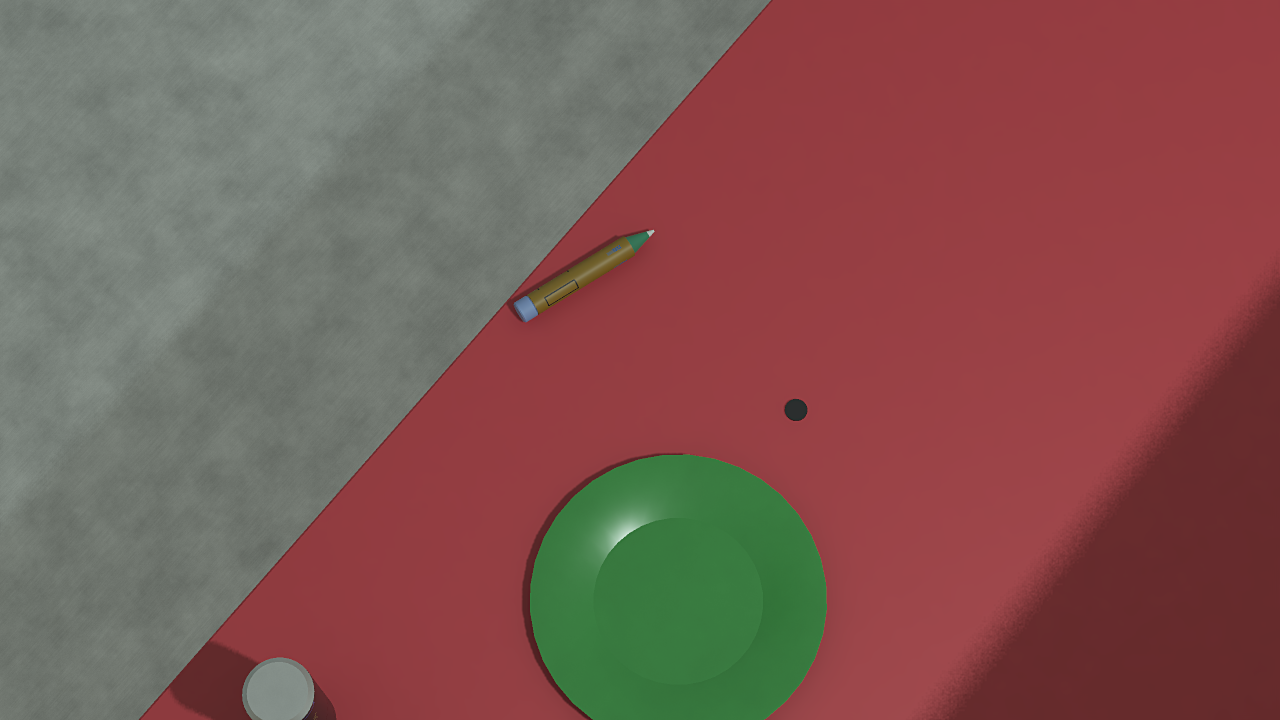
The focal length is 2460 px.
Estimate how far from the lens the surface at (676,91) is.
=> About 9.2 feet
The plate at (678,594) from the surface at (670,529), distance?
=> About 0.2 feet
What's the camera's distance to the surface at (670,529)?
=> About 6.5 feet
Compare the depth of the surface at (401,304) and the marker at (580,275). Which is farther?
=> The surface at (401,304)
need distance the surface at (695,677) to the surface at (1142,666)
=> About 1.2 feet
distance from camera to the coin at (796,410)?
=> About 6.6 feet
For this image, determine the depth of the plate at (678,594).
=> About 6.4 feet
